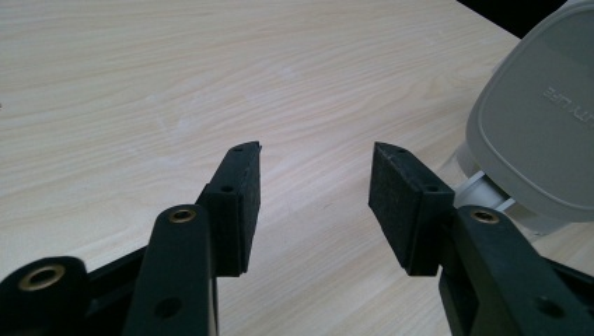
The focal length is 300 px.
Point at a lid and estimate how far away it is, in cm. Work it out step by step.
Position in the image: (538, 132)
Edges: (530, 31), (530, 209)
Span in pixels = 209 - 31 = 178 px
Real span ≈ 8.1 cm
Distance = focal length · real span / span in pixels = 300 · 8.1 / 178 = 13.7 cm
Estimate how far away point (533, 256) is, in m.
0.060
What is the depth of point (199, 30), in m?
0.360
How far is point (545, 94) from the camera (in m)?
0.125
